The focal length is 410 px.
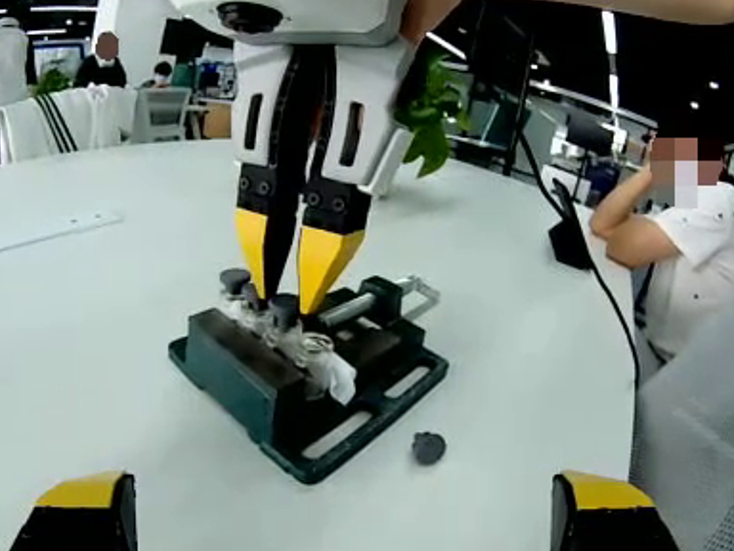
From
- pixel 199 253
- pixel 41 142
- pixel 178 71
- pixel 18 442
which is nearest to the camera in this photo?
pixel 18 442

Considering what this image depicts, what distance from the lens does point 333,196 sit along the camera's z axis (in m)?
0.171

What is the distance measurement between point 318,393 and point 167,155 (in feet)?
2.888

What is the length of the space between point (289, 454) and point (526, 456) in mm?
146

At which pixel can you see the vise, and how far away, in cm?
[371, 400], 23.6 cm

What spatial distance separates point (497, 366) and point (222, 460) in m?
0.225

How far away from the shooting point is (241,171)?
7.30 inches

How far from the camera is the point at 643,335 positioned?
85.8 centimetres

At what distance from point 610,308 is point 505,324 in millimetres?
241

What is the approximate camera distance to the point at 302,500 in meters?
0.167

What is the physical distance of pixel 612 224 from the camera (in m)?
0.909

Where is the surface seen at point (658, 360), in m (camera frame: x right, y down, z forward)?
(0.713, 0.188, 0.778)

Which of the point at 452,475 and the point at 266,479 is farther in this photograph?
the point at 452,475

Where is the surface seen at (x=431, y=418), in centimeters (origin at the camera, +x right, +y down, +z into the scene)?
(4.1, 8.9, 24.1)

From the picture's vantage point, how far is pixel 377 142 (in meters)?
0.158

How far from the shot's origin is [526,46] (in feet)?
5.883

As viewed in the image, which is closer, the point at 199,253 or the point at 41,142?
the point at 199,253

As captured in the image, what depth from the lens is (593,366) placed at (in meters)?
0.343
